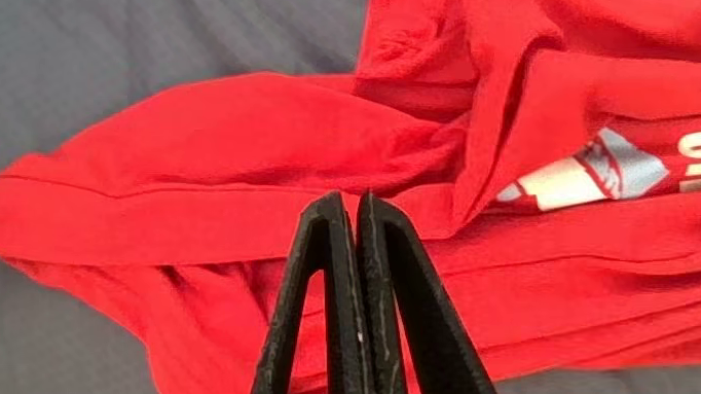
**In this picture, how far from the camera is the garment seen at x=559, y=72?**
The garment seen at x=559, y=72 sits about 10.7 inches away.

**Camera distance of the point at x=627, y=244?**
Looks like 11.3 inches.

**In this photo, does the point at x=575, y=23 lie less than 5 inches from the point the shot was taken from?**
No

